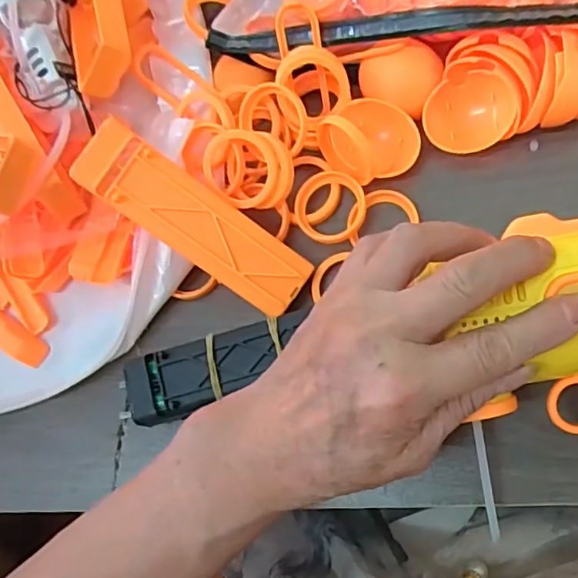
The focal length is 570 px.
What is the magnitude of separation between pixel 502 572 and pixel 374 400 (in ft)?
0.412

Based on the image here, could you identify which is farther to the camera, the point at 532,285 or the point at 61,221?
the point at 61,221

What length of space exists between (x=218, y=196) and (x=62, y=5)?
13.0 cm

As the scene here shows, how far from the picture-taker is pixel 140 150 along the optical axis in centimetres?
27.7

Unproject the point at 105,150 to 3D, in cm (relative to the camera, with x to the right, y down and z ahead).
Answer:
(-7.8, -5.8, 27.9)

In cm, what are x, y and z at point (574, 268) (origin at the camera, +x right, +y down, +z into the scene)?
(10.6, -0.8, 20.1)

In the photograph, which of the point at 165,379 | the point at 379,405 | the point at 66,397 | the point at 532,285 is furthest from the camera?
the point at 66,397

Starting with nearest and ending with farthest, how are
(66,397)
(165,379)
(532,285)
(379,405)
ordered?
1. (379,405)
2. (532,285)
3. (165,379)
4. (66,397)

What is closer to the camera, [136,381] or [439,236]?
[439,236]

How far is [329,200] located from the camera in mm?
296

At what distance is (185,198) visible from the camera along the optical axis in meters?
0.277

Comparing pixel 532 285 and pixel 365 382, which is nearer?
pixel 365 382

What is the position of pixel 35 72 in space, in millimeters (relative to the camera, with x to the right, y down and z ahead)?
(-121, -102, 322)

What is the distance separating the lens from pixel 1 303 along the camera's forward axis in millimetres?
333

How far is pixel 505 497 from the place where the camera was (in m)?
0.237

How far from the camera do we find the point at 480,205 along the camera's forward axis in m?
0.276

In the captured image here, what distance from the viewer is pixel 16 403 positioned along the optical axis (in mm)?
320

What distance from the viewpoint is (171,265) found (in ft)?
0.972

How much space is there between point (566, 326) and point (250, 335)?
146 millimetres

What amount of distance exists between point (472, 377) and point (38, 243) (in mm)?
235

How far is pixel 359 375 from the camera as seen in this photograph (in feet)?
0.605

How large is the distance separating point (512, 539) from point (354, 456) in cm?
11.3
